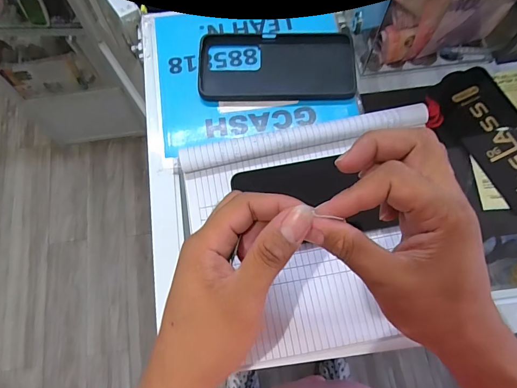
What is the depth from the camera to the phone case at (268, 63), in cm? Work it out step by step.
Opposite edges: (198, 68), (355, 67)
Physical size across the view ≈ 17.5 cm
Size in the image = √((355 - 198)² + (68 - 67)²) = 157 px
Focal length ≈ 360 px
Distance from the camera = focal length × physical size / size in the image = 360 × 17.5 / 157 = 40.1 cm
